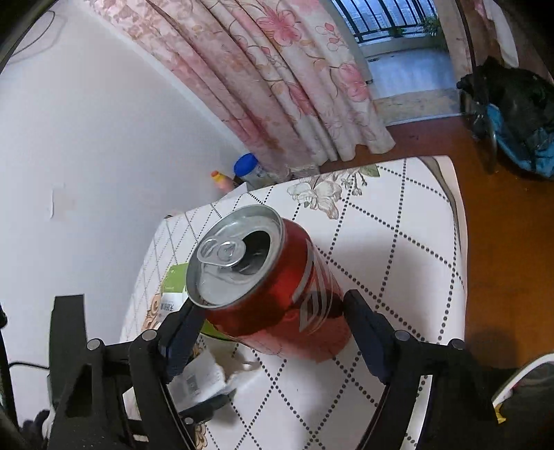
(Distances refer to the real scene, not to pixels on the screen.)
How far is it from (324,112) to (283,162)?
11.32 inches

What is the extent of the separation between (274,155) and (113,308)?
850 mm

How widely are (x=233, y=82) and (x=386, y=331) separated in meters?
0.762

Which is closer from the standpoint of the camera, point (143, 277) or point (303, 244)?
point (303, 244)

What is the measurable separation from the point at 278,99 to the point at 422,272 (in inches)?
29.01

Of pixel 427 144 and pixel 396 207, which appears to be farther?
pixel 427 144

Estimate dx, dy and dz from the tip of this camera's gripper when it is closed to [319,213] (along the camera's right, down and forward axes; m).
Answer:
(0.044, -0.059, 0.087)

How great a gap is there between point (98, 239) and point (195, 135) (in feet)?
2.132

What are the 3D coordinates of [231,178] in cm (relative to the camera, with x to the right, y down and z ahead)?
(-23.1, -29.8, 107.4)

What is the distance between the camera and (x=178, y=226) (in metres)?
0.392

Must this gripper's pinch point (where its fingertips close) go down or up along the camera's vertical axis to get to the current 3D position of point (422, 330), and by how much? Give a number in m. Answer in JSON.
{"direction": "down", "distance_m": 0.030}

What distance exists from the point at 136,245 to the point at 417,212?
78.6 cm

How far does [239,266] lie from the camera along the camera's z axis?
94 millimetres

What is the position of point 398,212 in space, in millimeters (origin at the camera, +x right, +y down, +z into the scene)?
(109, -20, 166)

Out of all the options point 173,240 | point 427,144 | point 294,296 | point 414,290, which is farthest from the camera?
point 427,144

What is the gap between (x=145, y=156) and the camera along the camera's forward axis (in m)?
0.685

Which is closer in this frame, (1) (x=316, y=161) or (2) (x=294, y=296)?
(2) (x=294, y=296)

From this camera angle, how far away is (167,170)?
0.770m

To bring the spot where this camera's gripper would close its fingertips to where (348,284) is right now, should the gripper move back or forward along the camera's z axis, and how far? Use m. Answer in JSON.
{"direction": "forward", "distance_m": 0.034}

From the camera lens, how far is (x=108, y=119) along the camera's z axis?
532mm

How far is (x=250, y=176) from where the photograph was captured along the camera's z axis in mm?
924

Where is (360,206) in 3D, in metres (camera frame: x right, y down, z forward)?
(0.081, -0.028, 0.192)

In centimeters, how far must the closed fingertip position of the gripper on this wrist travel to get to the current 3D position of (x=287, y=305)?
4.5

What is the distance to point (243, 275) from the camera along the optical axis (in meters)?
0.090

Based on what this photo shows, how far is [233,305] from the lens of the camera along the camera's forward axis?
8.3cm

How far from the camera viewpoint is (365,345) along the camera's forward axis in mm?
77

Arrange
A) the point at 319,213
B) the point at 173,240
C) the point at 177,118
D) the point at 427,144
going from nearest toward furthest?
the point at 319,213
the point at 173,240
the point at 427,144
the point at 177,118
